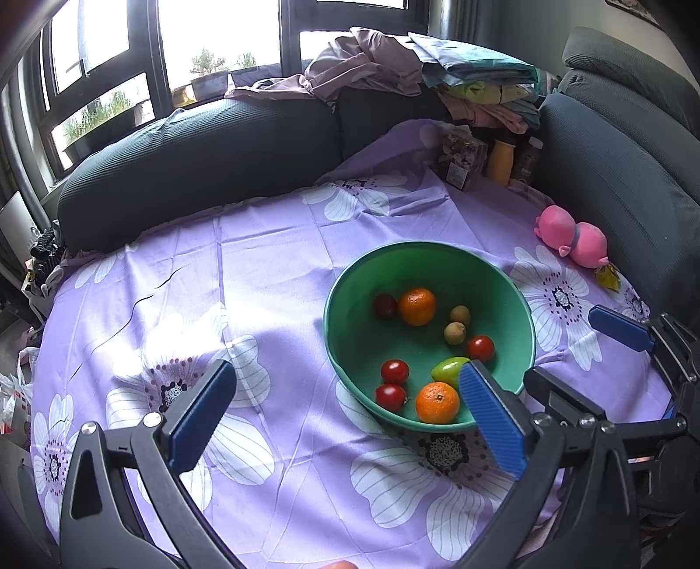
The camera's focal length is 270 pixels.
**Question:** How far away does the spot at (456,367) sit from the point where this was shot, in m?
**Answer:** About 0.240m

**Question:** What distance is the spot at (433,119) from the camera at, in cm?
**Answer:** About 52.0cm

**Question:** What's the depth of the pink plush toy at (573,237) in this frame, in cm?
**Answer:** About 38.3cm

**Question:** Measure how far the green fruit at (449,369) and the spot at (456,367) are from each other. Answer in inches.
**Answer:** About 0.3in

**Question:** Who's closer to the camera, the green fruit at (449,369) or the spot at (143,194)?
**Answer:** The green fruit at (449,369)

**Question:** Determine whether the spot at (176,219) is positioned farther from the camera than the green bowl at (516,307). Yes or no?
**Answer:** Yes

